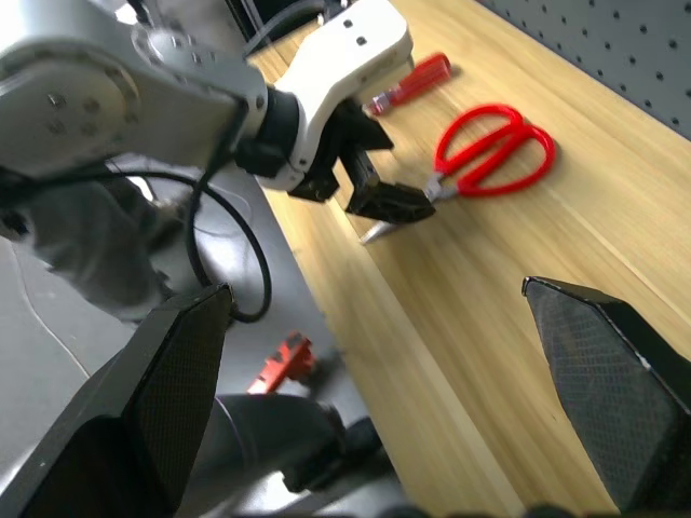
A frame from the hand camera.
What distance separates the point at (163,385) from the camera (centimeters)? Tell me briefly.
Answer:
Seen from the camera, the point at (163,385) lies at a depth of 6.9 cm.
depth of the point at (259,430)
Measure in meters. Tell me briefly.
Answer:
Measured from the camera, the point at (259,430) is 0.429 m away.
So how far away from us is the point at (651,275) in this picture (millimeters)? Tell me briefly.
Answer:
Looking through the camera, the point at (651,275) is about 257 mm away.
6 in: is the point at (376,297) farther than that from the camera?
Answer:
yep
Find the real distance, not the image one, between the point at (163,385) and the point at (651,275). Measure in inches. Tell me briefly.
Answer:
The distance separating the point at (163,385) and the point at (651,275) is roughly 11.3 in.
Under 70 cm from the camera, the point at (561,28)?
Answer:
yep
